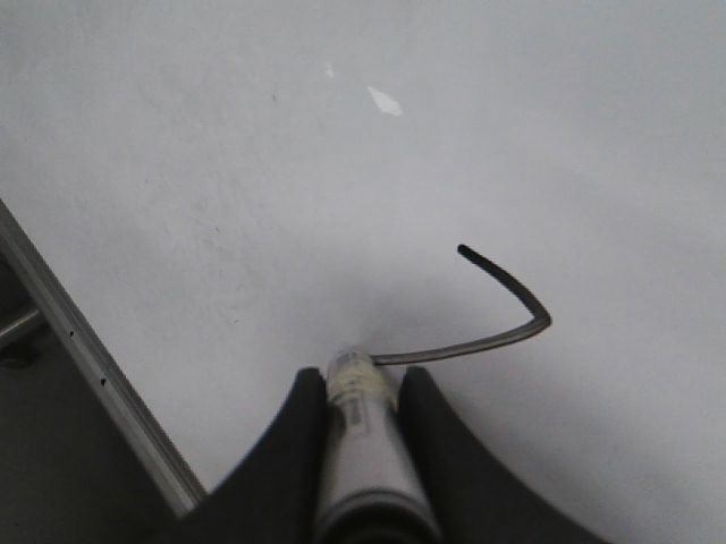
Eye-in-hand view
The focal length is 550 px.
Operator: Estimate the distance between the camera and the dark hooked stroke @ (525, 295). I need it in millimeters.
Robot: 166 mm
Operator: Estimate the distance between the camera and the white marker @ (363, 430). I need it in millimeters.
Robot: 94 mm
Operator: Estimate the distance between the camera and the surface at (498, 504). I need it in millimeters.
Robot: 68 mm
